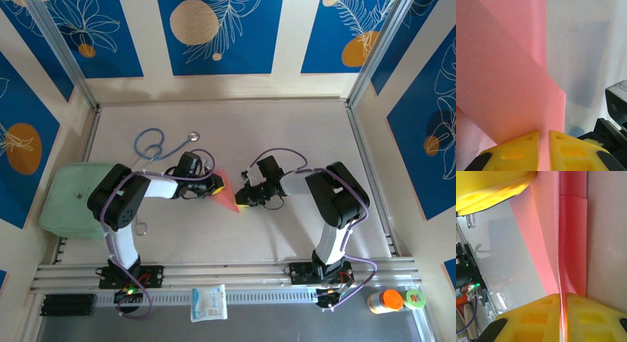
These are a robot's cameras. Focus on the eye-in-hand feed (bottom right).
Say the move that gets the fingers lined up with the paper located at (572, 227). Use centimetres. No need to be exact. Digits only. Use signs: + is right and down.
[0, -4]

